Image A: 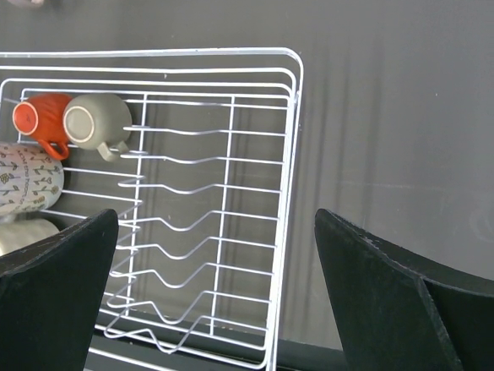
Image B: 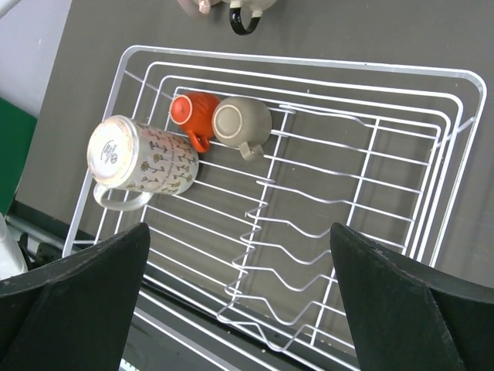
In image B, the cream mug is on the left.
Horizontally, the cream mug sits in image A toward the left.
